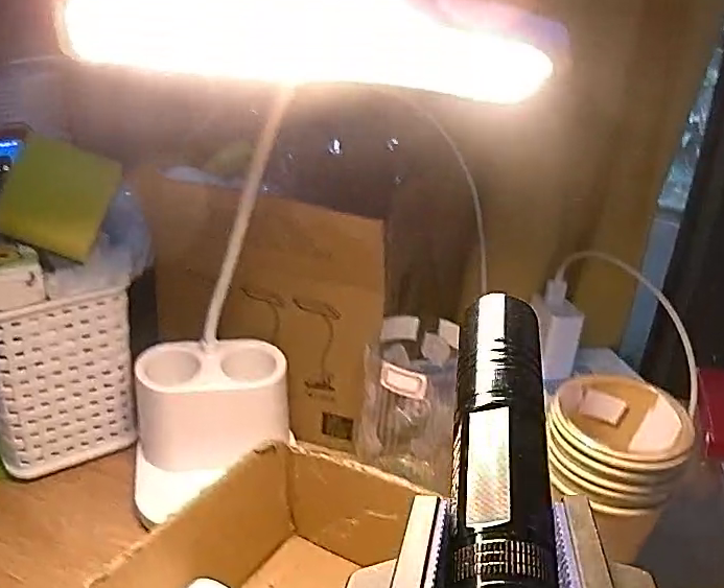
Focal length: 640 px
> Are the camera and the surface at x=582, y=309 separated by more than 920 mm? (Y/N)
N
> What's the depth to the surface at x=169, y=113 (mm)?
Around 472 mm.
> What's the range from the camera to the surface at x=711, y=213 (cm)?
The camera is 51.4 cm from the surface at x=711, y=213.
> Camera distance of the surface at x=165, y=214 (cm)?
About 37.5 cm.
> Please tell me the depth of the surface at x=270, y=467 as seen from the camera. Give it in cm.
Its depth is about 31.3 cm.
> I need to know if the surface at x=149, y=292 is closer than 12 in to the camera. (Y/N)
N
